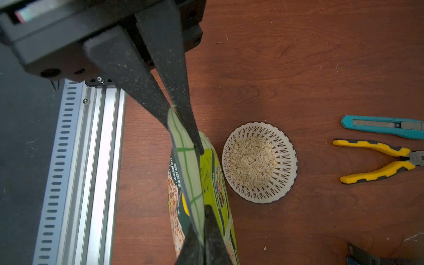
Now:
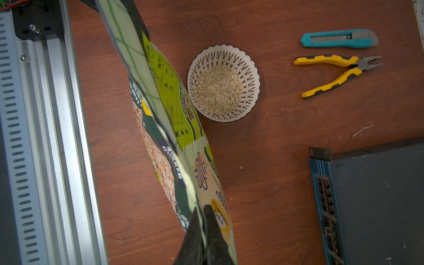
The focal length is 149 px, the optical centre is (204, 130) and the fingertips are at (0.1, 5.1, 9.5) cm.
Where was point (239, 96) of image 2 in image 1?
[272, 171]
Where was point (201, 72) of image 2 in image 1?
[236, 140]
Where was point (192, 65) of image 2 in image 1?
[229, 137]
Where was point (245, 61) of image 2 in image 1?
[282, 140]
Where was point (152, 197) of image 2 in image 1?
[164, 260]
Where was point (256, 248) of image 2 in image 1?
out of view
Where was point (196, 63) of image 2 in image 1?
[233, 135]
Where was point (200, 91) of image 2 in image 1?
[233, 161]
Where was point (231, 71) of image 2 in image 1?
[266, 144]
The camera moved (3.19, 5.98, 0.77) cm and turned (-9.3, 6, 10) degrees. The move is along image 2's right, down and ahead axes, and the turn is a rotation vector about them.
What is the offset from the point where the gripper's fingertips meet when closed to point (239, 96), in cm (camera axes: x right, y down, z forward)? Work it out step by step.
Same point in image 1: (272, 171)
Lens distortion: small, but non-square pixels can throw off triangulation
Depth ≈ 26.6 cm
Right of the camera ≈ 6.3 cm
Down from the camera ≈ -5.6 cm
Offset = (right, down, depth) - fingertips = (6.3, -5.6, 26.6) - (0.1, 5.1, 9.5) = (6.2, -10.7, 17.1) cm
Between the fingers? no
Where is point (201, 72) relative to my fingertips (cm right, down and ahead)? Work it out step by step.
Same point in image 1: (236, 140)
Lens distortion: small, but non-square pixels can throw off triangulation
Depth ≈ 25.9 cm
Right of the camera ≈ -0.5 cm
Down from the camera ≈ -9.4 cm
Offset = (right, down, depth) - fingertips = (-0.5, -9.4, 25.9) - (0.1, 5.1, 9.5) = (-0.6, -14.5, 16.4) cm
Between the fingers? no
